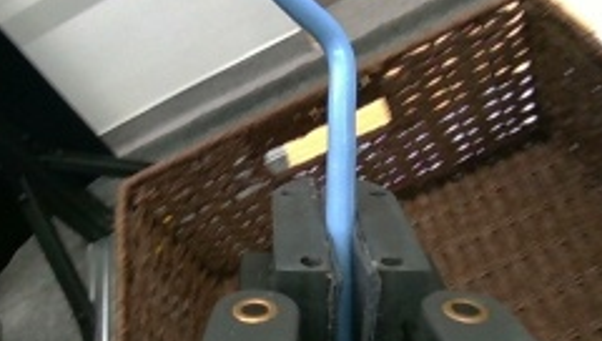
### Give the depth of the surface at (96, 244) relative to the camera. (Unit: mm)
1327 mm, roughly.

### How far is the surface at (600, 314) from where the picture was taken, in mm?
The surface at (600, 314) sits about 290 mm away.

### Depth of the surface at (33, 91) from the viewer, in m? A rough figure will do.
Its depth is about 1.13 m.

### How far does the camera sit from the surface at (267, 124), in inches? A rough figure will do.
Roughly 12 in.

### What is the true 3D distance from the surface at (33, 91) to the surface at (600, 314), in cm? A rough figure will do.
About 113 cm apart.

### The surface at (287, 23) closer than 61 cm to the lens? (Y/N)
N

